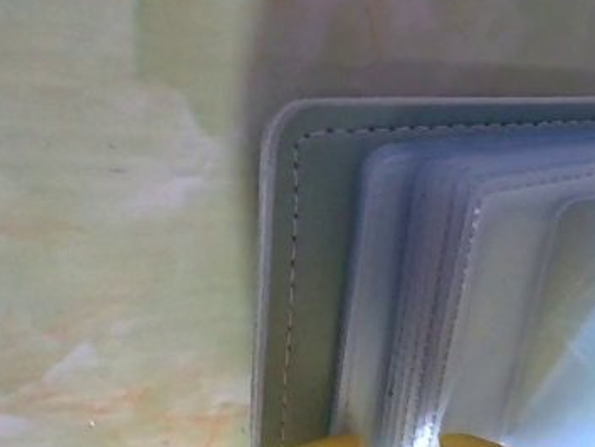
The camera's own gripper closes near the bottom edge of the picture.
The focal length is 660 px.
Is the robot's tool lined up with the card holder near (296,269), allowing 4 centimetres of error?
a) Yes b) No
a
